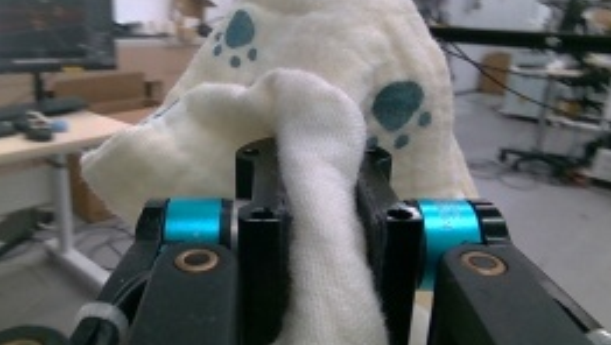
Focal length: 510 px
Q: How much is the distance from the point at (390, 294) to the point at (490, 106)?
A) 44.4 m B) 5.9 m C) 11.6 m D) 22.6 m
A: B
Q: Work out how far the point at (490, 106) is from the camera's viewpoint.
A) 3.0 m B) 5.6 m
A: B
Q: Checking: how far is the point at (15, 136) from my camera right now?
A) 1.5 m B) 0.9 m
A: A
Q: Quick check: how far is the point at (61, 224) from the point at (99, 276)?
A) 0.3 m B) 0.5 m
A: A
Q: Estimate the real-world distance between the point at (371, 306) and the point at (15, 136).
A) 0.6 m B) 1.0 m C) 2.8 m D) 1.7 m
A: D
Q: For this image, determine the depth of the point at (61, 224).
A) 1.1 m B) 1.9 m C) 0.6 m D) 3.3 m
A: B
